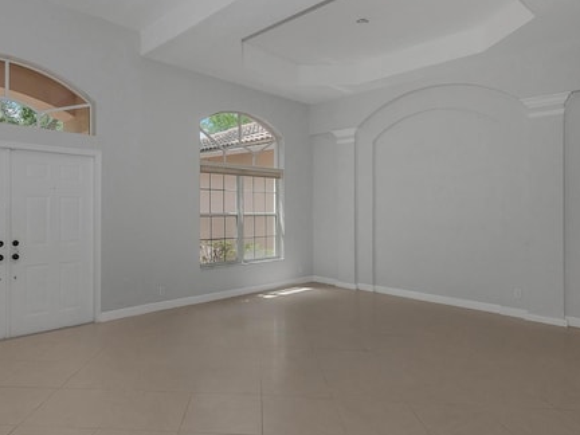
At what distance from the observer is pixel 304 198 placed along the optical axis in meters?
7.67

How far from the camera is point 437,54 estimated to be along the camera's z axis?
561 centimetres

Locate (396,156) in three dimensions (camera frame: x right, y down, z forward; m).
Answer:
(1.70, -1.00, 6.77)

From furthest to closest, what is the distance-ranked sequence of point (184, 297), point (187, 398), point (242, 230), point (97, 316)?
point (242, 230), point (184, 297), point (97, 316), point (187, 398)

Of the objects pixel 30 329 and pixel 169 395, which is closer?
pixel 169 395

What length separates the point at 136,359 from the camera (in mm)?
3714

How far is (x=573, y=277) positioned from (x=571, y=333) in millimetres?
691

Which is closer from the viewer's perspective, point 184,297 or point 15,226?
point 15,226

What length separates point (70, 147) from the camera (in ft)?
14.8

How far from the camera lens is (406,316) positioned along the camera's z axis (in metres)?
5.51

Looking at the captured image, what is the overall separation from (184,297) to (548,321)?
462cm

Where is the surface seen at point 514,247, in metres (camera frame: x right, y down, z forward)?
(2.87, 0.38, 5.59)

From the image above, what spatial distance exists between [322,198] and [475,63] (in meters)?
3.28

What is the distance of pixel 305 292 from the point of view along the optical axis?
688 centimetres

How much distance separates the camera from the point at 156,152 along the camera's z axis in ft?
17.5

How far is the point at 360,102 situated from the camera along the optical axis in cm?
695

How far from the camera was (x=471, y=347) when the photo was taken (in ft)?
14.3

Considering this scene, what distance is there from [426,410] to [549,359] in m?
1.83

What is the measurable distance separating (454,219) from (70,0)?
573 centimetres

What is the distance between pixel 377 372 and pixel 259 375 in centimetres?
101

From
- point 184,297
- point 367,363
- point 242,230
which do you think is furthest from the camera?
point 242,230

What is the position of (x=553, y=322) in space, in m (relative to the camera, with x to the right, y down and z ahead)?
(3.12, 1.25, 5.25)

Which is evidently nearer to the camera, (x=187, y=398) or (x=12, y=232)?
(x=187, y=398)
